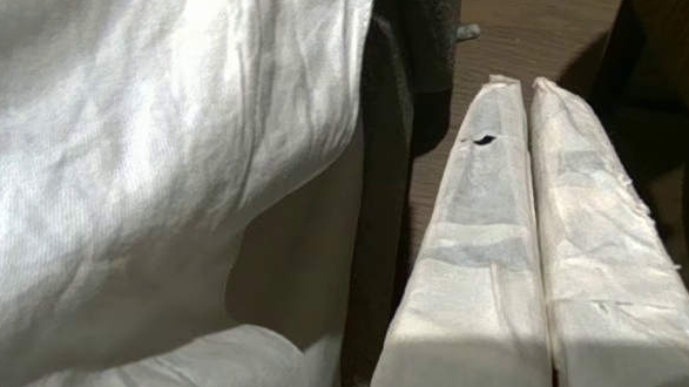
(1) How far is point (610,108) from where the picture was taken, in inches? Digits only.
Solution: 30.2
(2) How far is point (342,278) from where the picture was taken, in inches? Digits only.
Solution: 13.7
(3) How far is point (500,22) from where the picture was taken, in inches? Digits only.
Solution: 35.2
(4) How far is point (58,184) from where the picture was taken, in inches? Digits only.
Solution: 6.2
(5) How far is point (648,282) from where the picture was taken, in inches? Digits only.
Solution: 3.3
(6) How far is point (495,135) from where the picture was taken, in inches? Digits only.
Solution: 4.4
